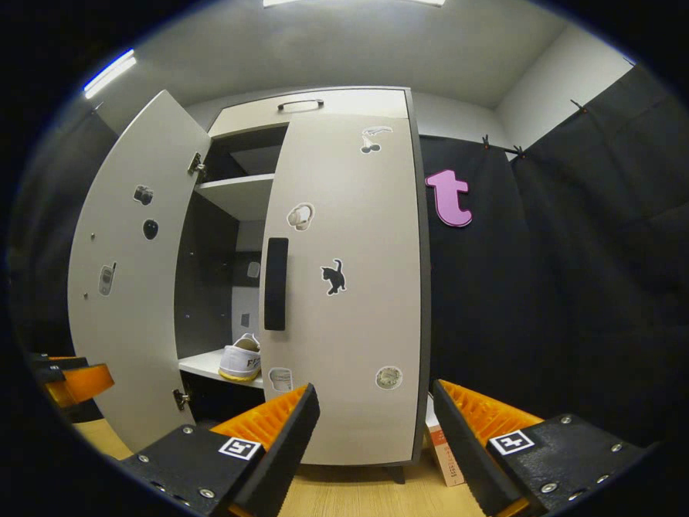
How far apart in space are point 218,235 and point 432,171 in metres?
0.842

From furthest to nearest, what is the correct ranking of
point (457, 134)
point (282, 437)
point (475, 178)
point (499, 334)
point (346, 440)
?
point (457, 134), point (475, 178), point (499, 334), point (346, 440), point (282, 437)

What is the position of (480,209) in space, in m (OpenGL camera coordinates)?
(0.543, 0.230, -0.871)

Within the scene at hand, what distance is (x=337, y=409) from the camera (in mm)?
332

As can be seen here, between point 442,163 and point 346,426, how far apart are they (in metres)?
1.079

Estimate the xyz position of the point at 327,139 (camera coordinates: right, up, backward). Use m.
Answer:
(-0.041, 0.272, -0.446)

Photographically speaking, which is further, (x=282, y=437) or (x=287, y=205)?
(x=287, y=205)

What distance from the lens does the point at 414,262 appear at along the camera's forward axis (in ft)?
1.227

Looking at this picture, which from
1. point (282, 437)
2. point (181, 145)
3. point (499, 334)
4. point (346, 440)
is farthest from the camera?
point (499, 334)

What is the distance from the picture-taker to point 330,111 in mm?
486

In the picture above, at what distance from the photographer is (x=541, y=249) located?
0.756 metres

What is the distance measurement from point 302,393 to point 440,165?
1.059 metres

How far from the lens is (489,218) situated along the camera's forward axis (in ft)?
2.803

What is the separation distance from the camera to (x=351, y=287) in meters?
0.371

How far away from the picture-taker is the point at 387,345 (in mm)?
349

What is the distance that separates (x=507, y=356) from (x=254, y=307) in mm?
912

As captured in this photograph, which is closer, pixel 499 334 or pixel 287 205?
pixel 287 205

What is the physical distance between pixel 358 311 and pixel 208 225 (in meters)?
0.488

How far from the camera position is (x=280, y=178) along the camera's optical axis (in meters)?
0.427

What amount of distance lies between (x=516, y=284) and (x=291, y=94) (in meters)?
1.039

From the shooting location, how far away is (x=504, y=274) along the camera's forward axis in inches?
30.98

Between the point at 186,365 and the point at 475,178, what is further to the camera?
the point at 475,178

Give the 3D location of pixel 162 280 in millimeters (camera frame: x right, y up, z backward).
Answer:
(-374, -46, -403)
